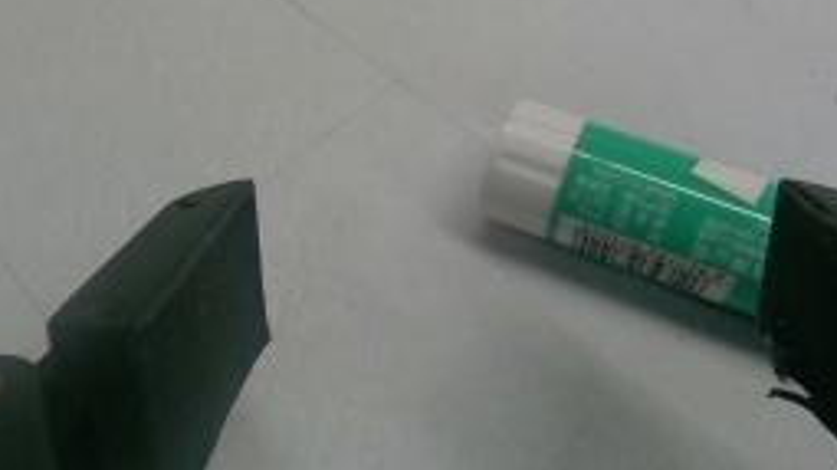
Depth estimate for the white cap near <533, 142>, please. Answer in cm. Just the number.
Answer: 13.8
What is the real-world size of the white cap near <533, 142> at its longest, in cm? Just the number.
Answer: 2.3
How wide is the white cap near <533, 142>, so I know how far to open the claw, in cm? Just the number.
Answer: 1.3
